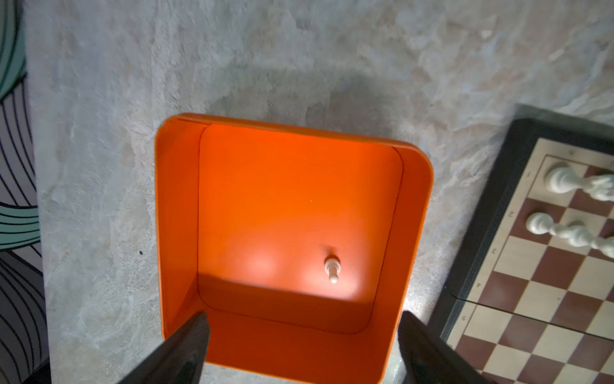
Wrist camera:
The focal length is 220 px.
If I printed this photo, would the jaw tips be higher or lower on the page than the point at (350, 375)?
higher
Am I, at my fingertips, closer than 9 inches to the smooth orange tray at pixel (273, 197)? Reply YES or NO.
YES
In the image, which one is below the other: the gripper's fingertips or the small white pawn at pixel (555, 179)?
the gripper's fingertips
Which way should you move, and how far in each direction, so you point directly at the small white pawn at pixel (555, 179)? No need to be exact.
8 inches to the right; 1 inch up
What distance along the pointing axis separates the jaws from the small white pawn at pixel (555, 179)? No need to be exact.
~3 inches
